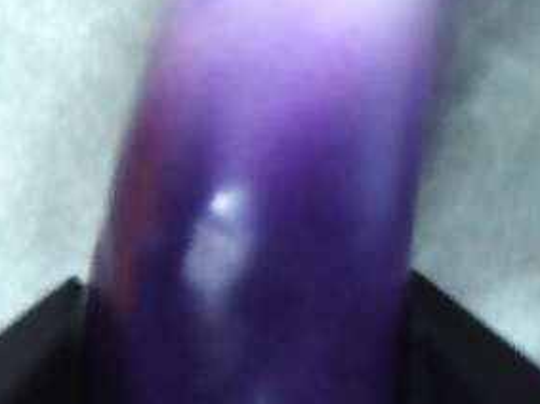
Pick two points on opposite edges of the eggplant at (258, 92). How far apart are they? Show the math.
Physical size ≈ 3.4 cm
Opposite edges: (145, 77), (427, 115)
Size in pixels = √((427 - 145)² + (115 - 77)²) = 285 px
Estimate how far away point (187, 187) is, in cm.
9.5
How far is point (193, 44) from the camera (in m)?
0.097
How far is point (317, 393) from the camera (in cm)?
9.3
